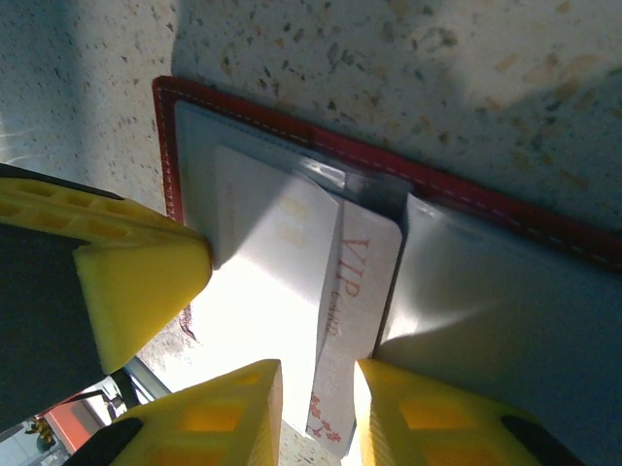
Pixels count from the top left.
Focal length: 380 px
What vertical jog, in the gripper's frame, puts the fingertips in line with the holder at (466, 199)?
up by 4.9 cm
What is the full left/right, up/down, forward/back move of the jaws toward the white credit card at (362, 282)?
right by 0.9 cm, up by 2.8 cm and back by 0.0 cm
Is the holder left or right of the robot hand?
right
